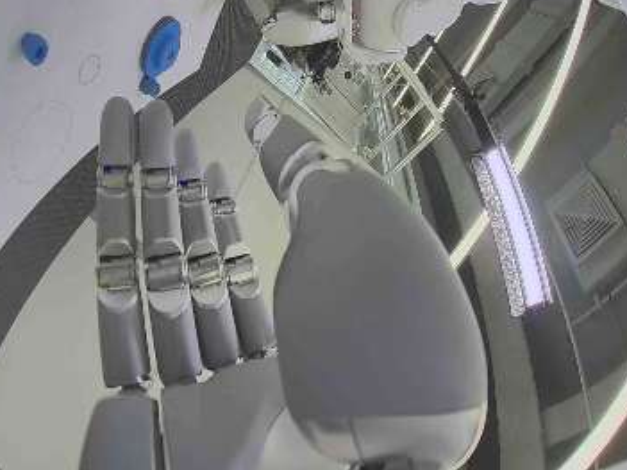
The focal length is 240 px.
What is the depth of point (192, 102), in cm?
49.4
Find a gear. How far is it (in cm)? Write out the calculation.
Position in the image: (163, 45)
Endpoints: (154, 77), (169, 16)
Apparent size = sqrt((169 - 154)**2 + (77 - 16)**2) = 63 px
True size ~ 5.9 cm
Distance from the camera = focal length * true size / apparent size = 240 * 5.9 / 63 = 22.5 cm
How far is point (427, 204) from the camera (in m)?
2.54
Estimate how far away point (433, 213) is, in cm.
248.4
